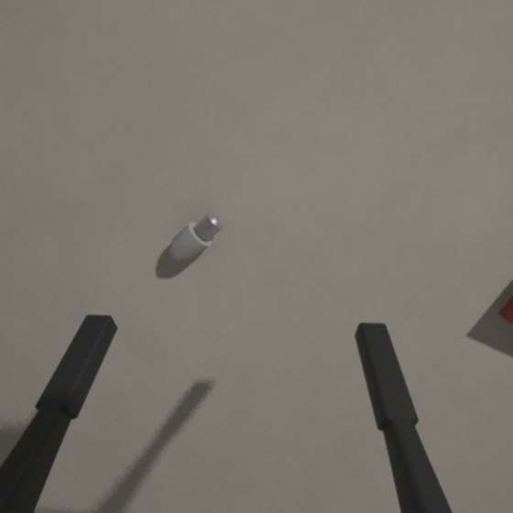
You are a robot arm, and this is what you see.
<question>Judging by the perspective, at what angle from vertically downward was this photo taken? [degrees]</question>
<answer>~20°</answer>
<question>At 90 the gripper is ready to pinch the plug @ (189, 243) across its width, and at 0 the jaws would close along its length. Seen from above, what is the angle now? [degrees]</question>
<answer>~41°</answer>
